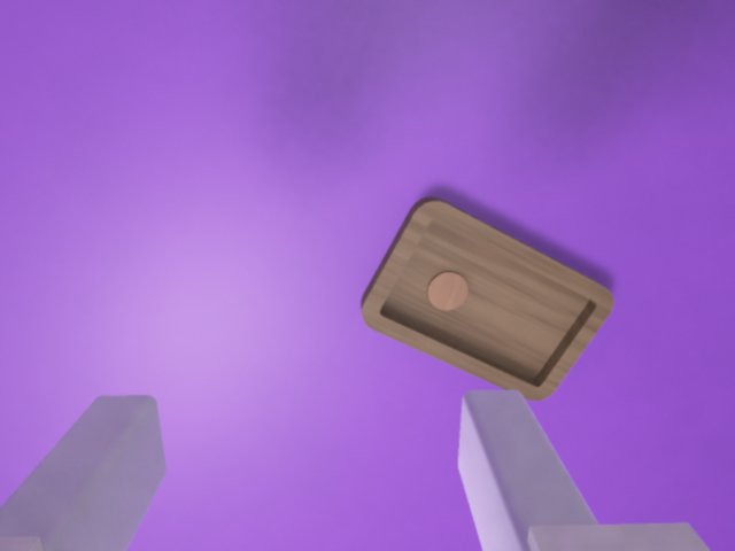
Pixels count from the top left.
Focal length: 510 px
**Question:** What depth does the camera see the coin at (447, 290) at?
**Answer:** 22.8 cm

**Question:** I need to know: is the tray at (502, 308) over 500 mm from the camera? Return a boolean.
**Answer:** False

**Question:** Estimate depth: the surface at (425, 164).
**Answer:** 21.4 cm

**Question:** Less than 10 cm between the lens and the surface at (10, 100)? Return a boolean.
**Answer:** False

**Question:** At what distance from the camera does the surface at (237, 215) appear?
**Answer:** 21.6 cm

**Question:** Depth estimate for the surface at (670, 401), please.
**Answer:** 26.2 cm

